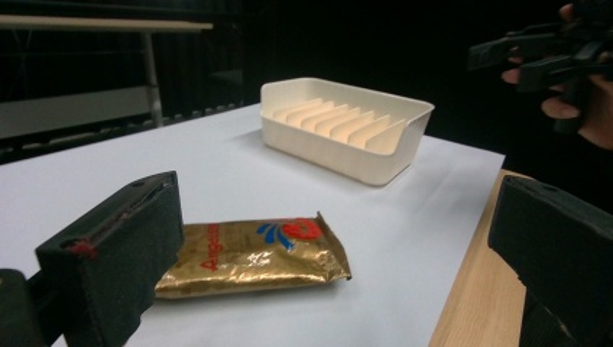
### the cream rack tray at (x=352, y=127), width
About 23.9 centimeters.

### Who's closer to the camera, the brown foil packet at (x=246, y=256) or the cream rack tray at (x=352, y=127)?
The brown foil packet.

### If you measured straight from the cream rack tray at (x=352, y=127) to the brown foil packet at (x=246, y=256) with a ruler, what would you get?
About 26.8 centimeters.

